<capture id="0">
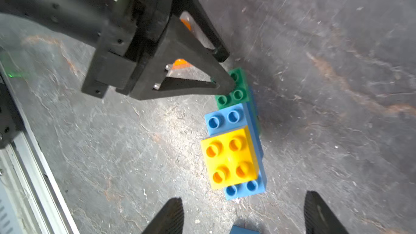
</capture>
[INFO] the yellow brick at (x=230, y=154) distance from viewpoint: 14.8 cm
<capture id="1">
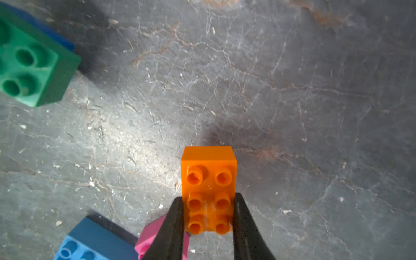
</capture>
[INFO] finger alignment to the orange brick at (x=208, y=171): Right 0.1 cm, up 3.0 cm
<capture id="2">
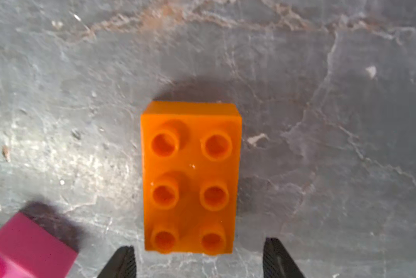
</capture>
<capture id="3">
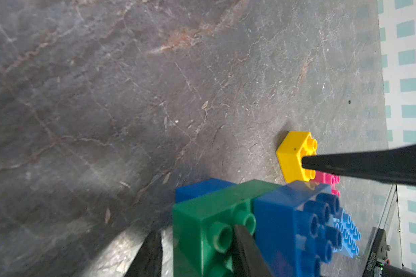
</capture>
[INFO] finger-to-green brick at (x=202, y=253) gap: 1.1 cm
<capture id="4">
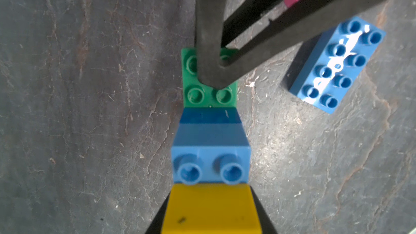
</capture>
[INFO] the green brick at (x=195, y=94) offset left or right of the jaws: Left 0.7 cm
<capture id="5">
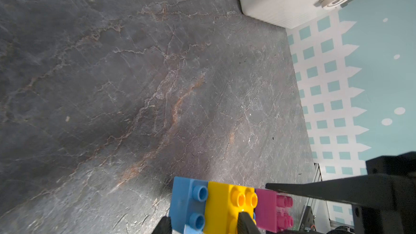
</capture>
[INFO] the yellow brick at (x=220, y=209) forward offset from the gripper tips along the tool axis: 0.7 cm
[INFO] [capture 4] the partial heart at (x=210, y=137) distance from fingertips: 4.4 cm
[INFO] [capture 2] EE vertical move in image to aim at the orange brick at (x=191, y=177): Up
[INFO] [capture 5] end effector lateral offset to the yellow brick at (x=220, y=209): Right 1.2 cm
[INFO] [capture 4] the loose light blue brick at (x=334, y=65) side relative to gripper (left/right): Right
